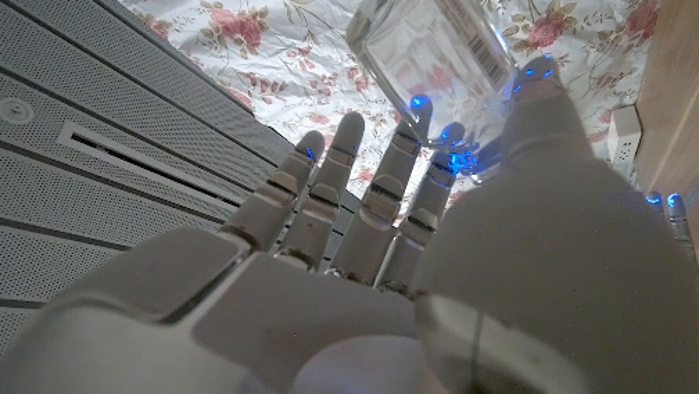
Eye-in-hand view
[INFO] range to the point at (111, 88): 125.5 cm.
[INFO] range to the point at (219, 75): 72.0 cm.
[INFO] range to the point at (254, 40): 63.5 cm.
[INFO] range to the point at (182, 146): 143.3 cm.
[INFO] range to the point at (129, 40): 133.2 cm.
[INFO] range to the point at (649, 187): 68.5 cm.
